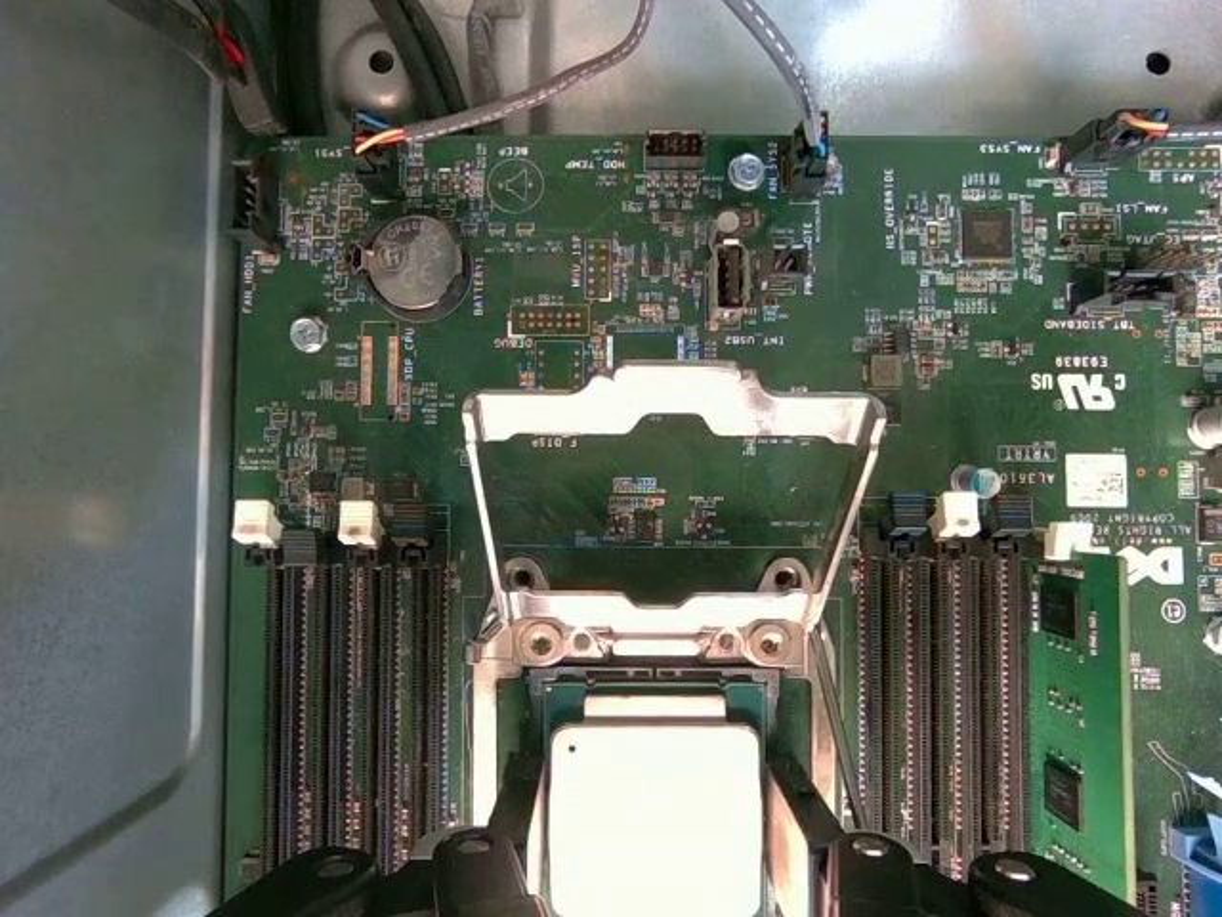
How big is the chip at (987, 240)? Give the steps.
Actual size: about 1.1 cm
Endpoints: (987, 209), (987, 260)
Size in pixels = 260 - 209 = 51 px
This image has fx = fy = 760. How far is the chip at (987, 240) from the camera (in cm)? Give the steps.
Distance = focal length * actual size / size in pixels = 760 * 1.1 / 51 = 16.4 cm
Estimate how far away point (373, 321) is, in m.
0.16
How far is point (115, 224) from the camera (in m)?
0.13
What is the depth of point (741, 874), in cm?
14.6
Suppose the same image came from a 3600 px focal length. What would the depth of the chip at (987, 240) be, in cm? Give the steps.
Distance = focal length * actual size / size in pixels = 3600 * 1.1 / 51 = 77.6 cm
